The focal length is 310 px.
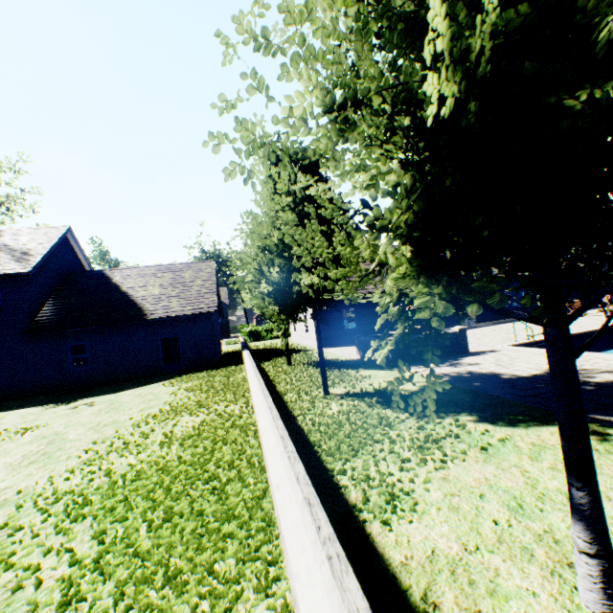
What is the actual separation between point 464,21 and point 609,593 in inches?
140

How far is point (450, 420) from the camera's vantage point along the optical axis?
597cm

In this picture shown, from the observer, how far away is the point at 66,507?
4.46 metres

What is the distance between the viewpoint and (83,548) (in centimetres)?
362

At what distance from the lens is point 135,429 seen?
785cm

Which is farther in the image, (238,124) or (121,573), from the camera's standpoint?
(121,573)

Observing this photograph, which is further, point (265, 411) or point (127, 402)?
point (127, 402)

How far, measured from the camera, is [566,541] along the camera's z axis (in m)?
2.83

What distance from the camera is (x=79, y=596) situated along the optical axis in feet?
9.40

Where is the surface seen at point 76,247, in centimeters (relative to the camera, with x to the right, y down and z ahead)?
(-1812, -463, 2411)

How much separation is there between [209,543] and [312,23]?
198 inches

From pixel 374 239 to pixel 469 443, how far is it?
4278mm

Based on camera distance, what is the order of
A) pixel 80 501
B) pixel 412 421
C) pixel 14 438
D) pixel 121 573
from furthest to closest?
pixel 14 438 → pixel 412 421 → pixel 80 501 → pixel 121 573

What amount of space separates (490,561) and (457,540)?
33 cm

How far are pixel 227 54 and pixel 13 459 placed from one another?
946cm

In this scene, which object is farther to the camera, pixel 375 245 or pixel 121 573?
pixel 121 573

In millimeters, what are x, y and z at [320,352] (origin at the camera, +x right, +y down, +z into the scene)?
(409, 1366, 9016)

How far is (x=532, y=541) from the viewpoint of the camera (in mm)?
2877

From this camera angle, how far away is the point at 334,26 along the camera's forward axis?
1.47m

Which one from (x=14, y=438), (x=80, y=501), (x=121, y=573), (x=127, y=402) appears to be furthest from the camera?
(x=127, y=402)

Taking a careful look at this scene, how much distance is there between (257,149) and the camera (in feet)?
7.34

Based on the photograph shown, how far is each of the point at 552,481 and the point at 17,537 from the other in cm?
681

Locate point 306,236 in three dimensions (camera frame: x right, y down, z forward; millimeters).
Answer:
(-4, -623, 2713)
